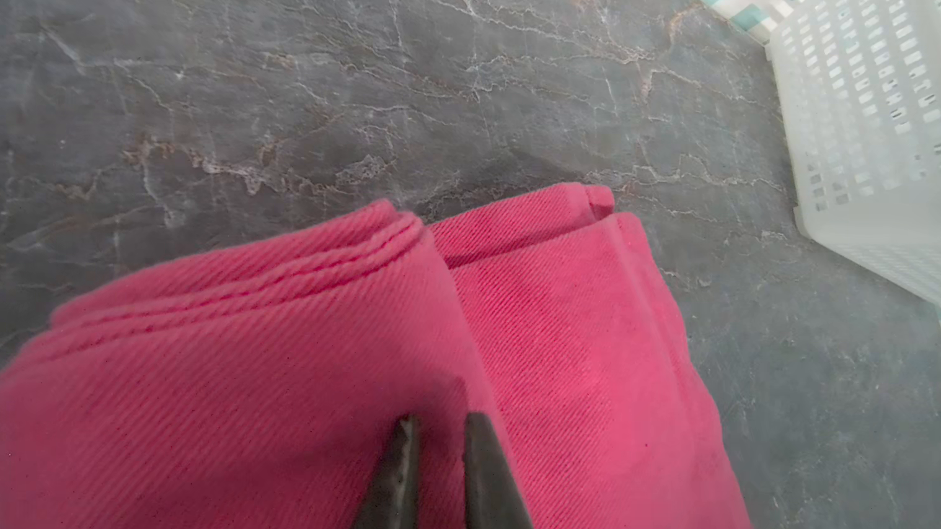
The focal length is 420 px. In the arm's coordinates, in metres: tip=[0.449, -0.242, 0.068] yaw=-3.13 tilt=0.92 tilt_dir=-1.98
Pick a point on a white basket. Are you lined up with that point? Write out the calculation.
White basket: pixel (897, 72)
Spot straight below the gripper: (439, 442)
Error right in the picture ≈ 0.327 m
Error up in the picture ≈ 0.187 m
Picture right, in the arm's axes = (cos(yaw), sin(yaw)) = (cos(-3.13), sin(-3.13)) = (-1.000, -0.012)
Picture up, in the arm's axes = (-sin(yaw), cos(yaw)) = (0.012, -1.000)
Move = error right × picture right + error up × picture up = 0.327 × (-1.000, -0.012) + 0.187 × (0.012, -1.000) = (-0.325, -0.191) m
Target = tip + move = (0.449, -0.242) + (-0.325, -0.191) = (0.124, -0.433) m
Length of the move = √((-0.325)² + (-0.191)²) = 0.377 m
Lined up (within 0.02 m)? 0.377 ≥ 0.02, so no
